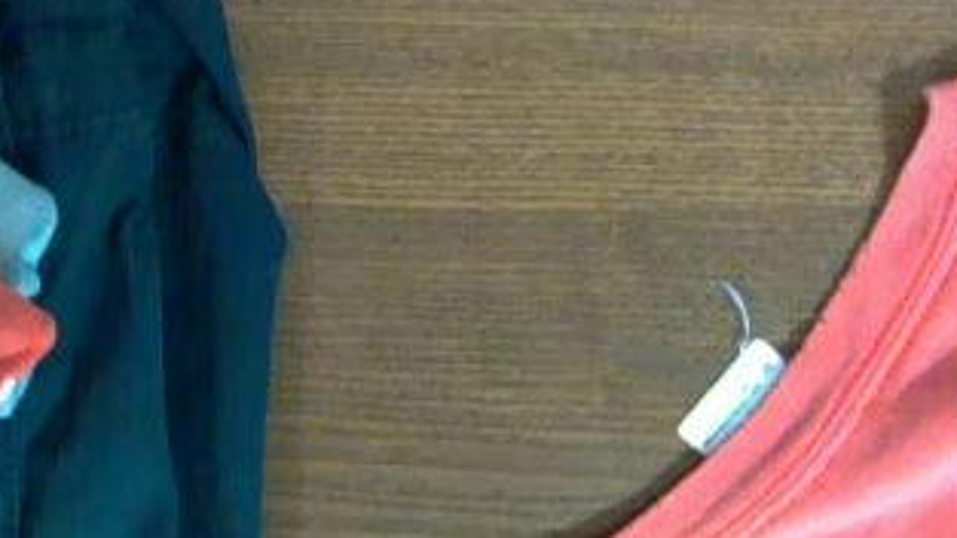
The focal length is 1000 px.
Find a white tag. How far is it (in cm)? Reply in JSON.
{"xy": [735, 398], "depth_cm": 26.2}
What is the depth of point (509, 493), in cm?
26.5
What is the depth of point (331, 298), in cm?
27.3
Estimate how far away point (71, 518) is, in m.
0.233
